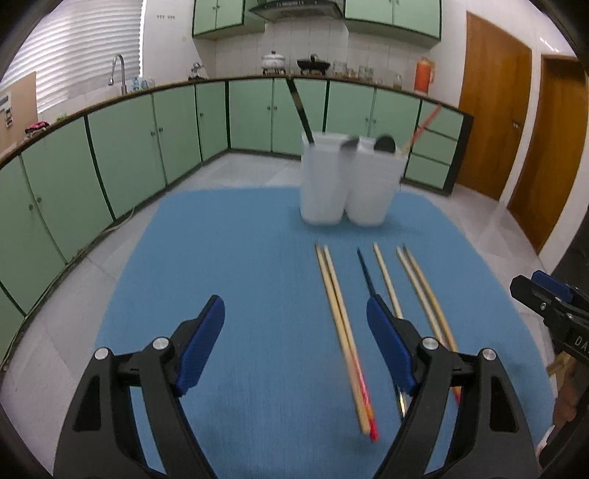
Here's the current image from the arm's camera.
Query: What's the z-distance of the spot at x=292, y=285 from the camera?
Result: About 25.5 cm from the camera.
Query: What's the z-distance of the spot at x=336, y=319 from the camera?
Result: About 22.0 cm from the camera.
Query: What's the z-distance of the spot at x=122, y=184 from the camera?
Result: About 105.1 cm from the camera.
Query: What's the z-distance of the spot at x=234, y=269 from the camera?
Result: About 27.0 cm from the camera.
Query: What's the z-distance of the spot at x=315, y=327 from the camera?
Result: About 21.5 cm from the camera.
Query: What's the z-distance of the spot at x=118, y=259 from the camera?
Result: About 92.0 cm from the camera.
